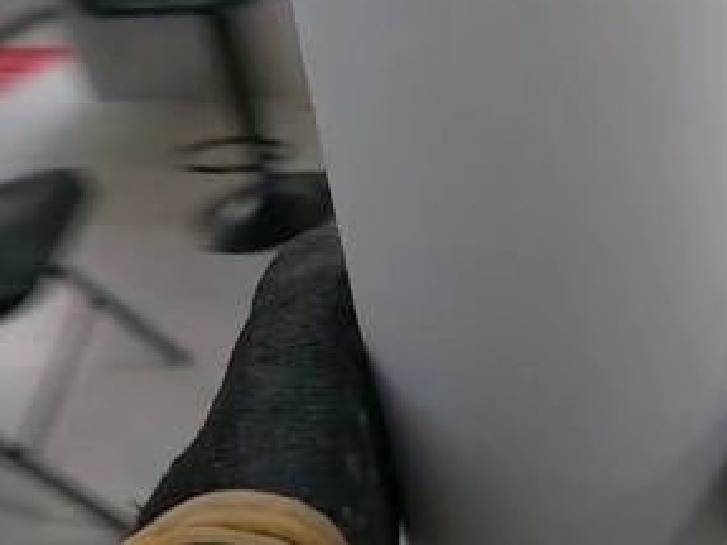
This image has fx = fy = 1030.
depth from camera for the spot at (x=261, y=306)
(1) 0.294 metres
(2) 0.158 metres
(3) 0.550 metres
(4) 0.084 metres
(4) 0.084 metres
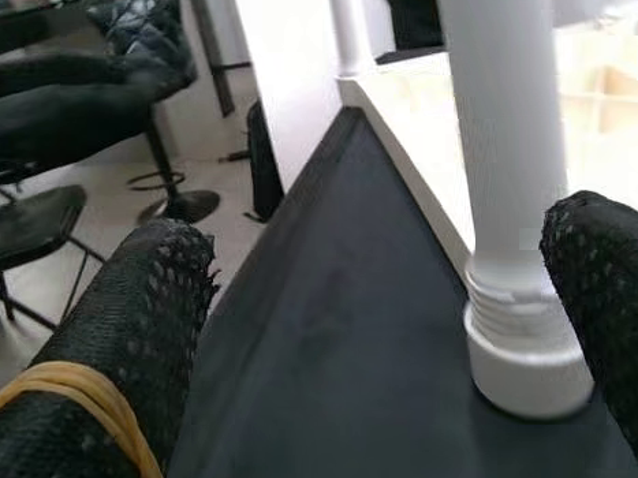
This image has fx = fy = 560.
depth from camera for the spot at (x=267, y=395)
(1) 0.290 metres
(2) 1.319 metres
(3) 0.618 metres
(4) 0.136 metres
(1) 0.290 metres
